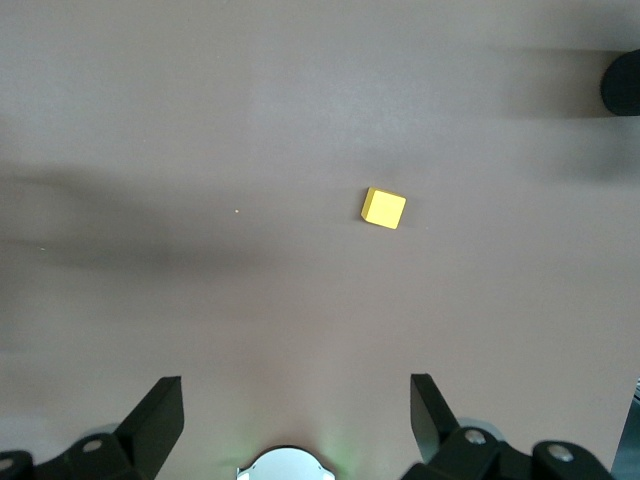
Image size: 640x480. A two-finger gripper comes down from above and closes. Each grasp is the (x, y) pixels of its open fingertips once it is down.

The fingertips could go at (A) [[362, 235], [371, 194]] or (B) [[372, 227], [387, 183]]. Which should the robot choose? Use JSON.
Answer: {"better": "B", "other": "finger_hits_object"}

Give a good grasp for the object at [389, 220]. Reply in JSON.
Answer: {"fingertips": [[377, 229], [384, 182]]}

